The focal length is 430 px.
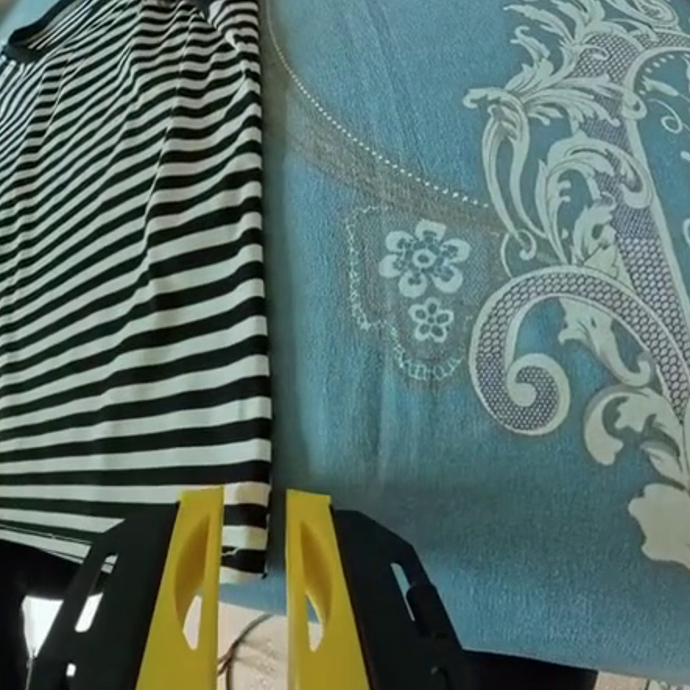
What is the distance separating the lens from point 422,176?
27.4 centimetres

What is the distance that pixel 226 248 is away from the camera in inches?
11.78

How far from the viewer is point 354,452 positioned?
0.776 feet

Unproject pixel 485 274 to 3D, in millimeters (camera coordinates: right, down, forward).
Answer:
(77, -41, 245)

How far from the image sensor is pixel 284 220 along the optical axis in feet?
0.977

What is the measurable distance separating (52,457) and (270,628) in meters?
0.860

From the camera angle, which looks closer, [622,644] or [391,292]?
[622,644]

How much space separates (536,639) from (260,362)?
0.724 feet

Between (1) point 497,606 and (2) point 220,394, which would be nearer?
(1) point 497,606

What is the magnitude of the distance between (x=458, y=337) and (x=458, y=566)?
0.119 m

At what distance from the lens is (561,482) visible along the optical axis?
197mm

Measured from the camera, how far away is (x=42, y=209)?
0.438 metres

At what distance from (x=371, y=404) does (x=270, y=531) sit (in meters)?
0.094

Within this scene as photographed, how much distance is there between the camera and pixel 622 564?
0.174 meters

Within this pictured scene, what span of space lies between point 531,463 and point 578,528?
39 mm

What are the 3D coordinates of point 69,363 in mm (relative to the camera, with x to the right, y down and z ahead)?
(-247, 2, 350)

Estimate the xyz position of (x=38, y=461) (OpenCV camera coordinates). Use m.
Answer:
(-0.291, 0.093, 0.337)

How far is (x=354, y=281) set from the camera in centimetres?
27.0

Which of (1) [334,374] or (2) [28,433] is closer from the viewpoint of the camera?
(1) [334,374]

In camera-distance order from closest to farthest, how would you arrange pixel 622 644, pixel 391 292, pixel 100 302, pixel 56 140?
pixel 622 644, pixel 391 292, pixel 100 302, pixel 56 140

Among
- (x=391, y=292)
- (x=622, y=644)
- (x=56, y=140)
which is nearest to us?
(x=622, y=644)

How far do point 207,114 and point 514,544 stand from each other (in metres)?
0.382

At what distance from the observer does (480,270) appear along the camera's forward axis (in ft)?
0.808
